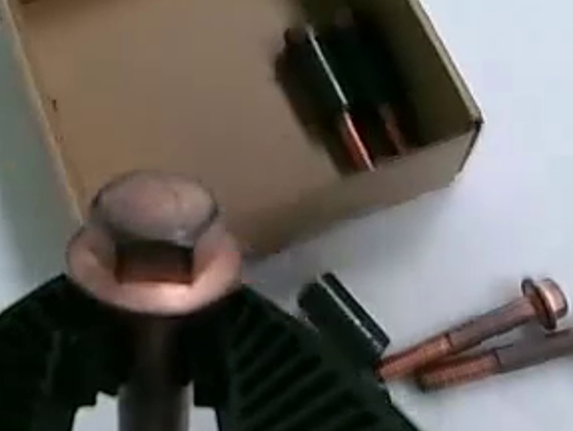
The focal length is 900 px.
**what is distance of pixel (34, 130) to the camera
Options: 14.9 in | 28.3 in**
14.9 in

**how far between pixel (48, 270) and the sleeve at (344, 312)
Options: 2.3 in | 6.7 in | 4.7 in | 3.3 in**
4.7 in

**Measure pixel (546, 118) to pixel (502, 156), straight line.
Options: 1.0 in | 4.4 in | 2.1 in | 0.5 in**
1.0 in

**Can you tell if the sleeve at (344, 312) is more than 7 in away from the camera?
Options: Yes | No**
Yes

**need distance pixel (34, 130) to pixel (330, 230)
Options: 2.6 in | 5.3 in**
5.3 in

**Please report the distance between the lens and pixel (4, 300).
Options: 28.6 in | 58.8 in | 14.0 in | 120.8 in**
14.0 in

**Need depth of pixel (458, 26) from the camera.
Options: 3.9 in | 2.0 in | 15.6 in | 7.8 in**
15.6 in

